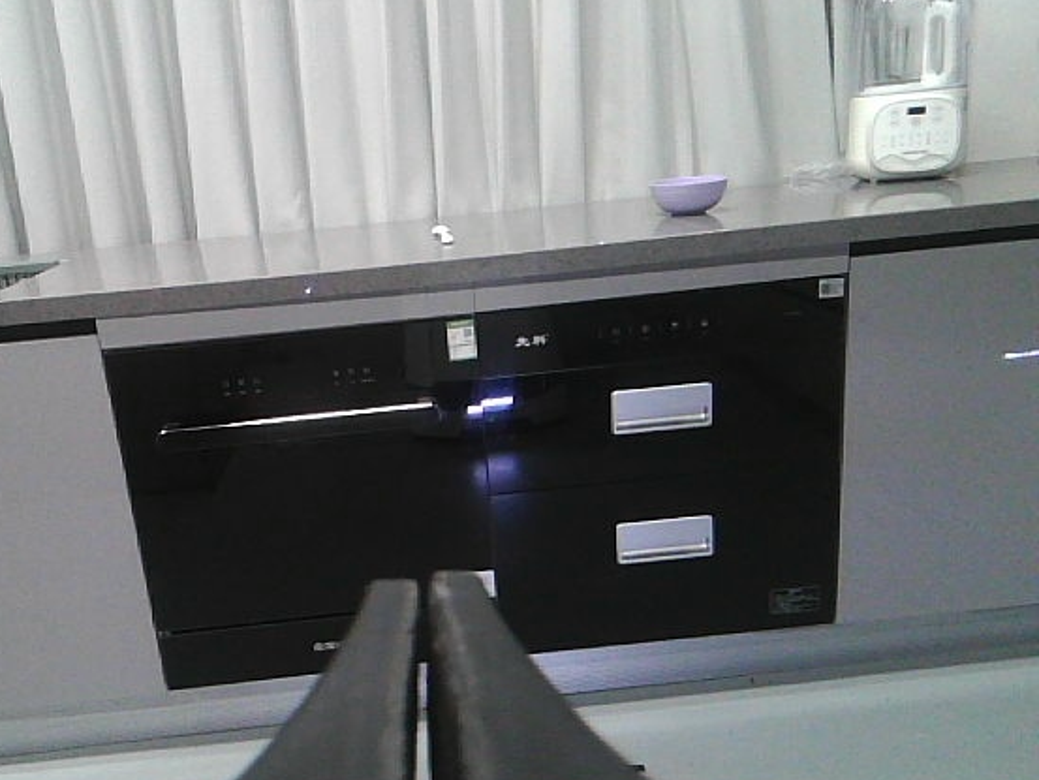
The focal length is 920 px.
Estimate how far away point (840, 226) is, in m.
1.412
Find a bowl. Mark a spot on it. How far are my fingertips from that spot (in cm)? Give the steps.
Where the fingertips would meet: at (419, 633), depth: about 12.0 cm
Bowl: at (694, 194), depth: about 157.4 cm
Forward = object depth - fingertip depth = 157.4 - 12.0 = 145.4 cm
Right of the fingertips: about 46.7 cm
Down from the fingertips: about -38.2 cm
Distance = sqrt(forward^2 + right^2 + down^2) = sqrt(145.4^2 + 46.7^2 + (-38.2)^2) = 157.4 cm
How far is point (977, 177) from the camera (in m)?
1.710
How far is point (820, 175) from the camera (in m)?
1.992
